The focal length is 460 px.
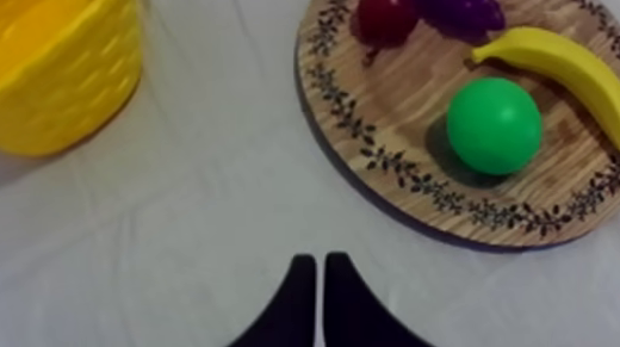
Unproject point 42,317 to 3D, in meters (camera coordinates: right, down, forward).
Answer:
(-0.213, 0.113, 0.308)

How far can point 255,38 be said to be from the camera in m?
0.406

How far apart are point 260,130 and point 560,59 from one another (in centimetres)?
25.8

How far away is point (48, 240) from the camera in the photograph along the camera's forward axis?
0.335 metres

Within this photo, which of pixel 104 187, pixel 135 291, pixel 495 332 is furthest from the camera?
pixel 104 187

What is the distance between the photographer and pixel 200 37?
0.414 metres

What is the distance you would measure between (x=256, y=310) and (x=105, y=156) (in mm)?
185

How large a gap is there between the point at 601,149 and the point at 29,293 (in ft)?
1.592

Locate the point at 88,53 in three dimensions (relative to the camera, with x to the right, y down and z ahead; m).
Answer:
(-0.155, -0.086, 0.290)

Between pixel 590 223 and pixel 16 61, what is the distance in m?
0.536

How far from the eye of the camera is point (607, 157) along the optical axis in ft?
1.051

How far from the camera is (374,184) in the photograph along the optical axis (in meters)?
0.324

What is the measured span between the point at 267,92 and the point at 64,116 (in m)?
0.166

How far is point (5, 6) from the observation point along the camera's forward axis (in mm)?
385

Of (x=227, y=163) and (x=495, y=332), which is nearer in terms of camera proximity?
(x=495, y=332)

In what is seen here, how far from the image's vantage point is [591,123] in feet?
1.118

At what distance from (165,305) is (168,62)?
0.724ft

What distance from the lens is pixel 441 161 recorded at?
0.335 meters

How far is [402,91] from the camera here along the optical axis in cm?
36.8

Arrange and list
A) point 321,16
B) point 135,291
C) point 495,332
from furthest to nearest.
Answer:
1. point 321,16
2. point 135,291
3. point 495,332

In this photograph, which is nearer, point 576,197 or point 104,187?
point 576,197

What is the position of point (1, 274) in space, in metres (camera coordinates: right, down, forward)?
(-0.265, 0.085, 0.324)

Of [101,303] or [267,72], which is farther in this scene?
[267,72]
